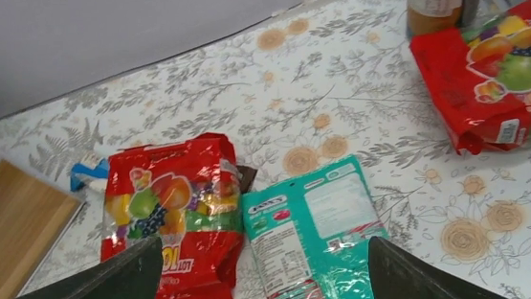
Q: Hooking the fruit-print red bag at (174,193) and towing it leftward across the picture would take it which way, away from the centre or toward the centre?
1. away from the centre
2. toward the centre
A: 1
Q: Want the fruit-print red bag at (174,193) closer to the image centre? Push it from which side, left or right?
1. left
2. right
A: 1
